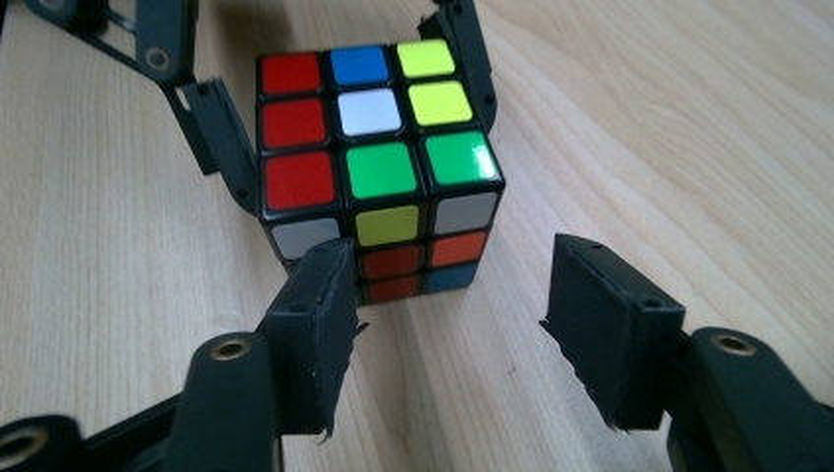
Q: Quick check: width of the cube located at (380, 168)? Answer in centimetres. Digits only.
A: 4.7
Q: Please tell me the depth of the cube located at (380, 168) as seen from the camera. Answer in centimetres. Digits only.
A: 8.6
